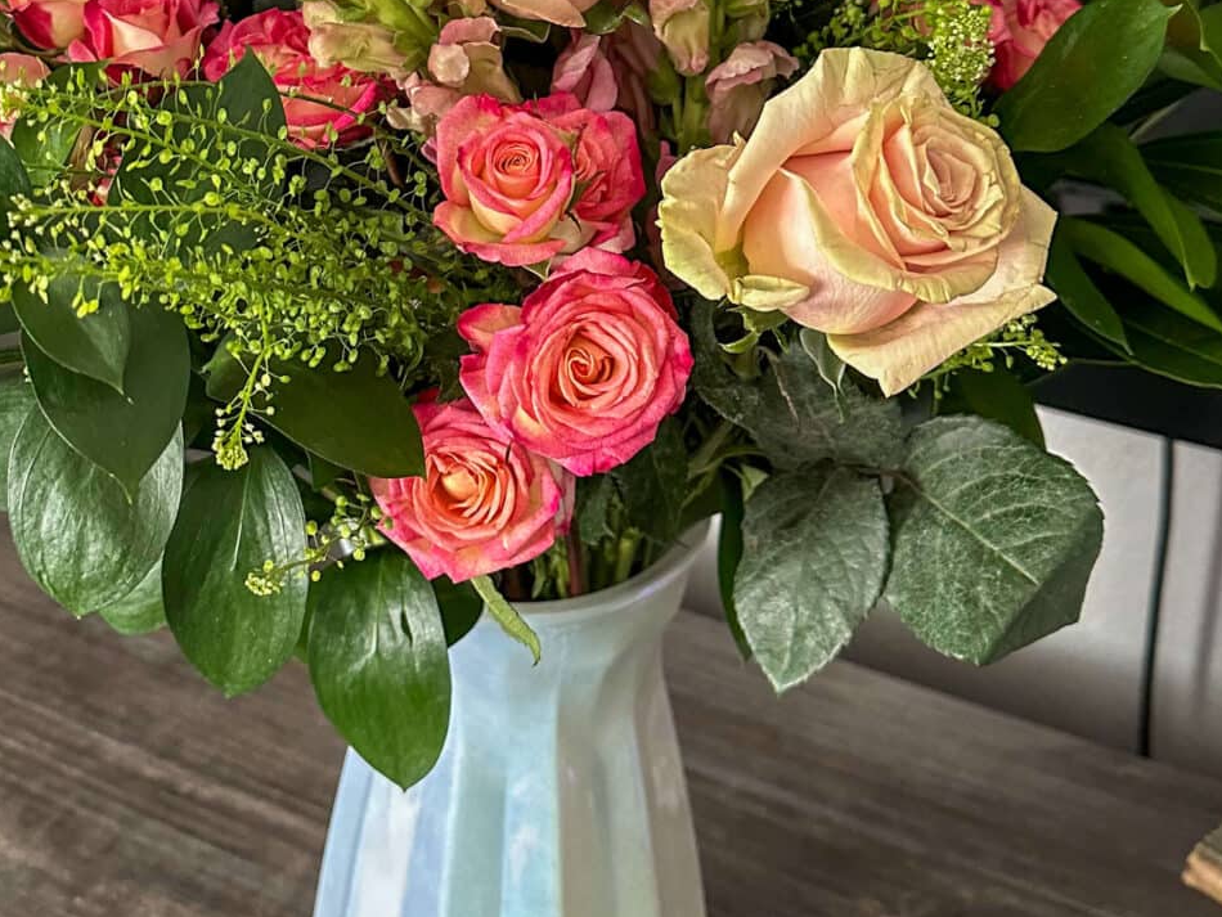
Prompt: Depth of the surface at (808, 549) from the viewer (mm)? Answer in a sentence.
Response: The z-distance from the camera to the surface at (808, 549) is 770 millimeters.

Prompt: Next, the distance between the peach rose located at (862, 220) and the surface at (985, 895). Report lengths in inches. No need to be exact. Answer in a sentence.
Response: The real-world distance between the peach rose located at (862, 220) and the surface at (985, 895) is approximately 20 inches.

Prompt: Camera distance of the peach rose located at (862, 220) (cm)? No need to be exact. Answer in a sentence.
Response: Along the camera's viewing axis, the peach rose located at (862, 220) is 68 centimeters out.

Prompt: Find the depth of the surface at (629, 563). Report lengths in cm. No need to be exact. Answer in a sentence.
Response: The surface at (629, 563) has a depth from the camera of 87 centimeters.

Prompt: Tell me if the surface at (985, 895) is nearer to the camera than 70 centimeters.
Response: no

